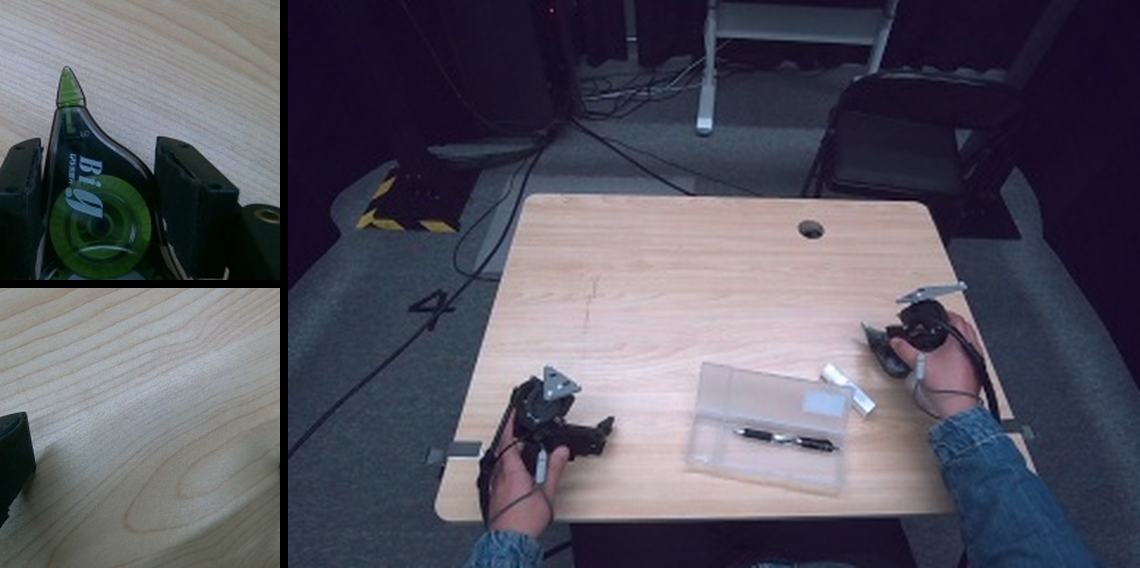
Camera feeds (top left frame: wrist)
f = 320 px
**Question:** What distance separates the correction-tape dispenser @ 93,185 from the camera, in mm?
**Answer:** Its depth is about 82 mm.

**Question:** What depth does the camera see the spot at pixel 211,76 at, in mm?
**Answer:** 154 mm from the camera.

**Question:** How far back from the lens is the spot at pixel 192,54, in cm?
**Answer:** About 15.6 cm from the camera.

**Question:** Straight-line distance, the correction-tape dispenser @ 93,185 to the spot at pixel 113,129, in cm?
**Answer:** ~5.6 cm

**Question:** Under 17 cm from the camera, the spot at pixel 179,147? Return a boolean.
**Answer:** true

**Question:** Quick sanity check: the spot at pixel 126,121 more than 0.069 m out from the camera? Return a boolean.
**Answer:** true

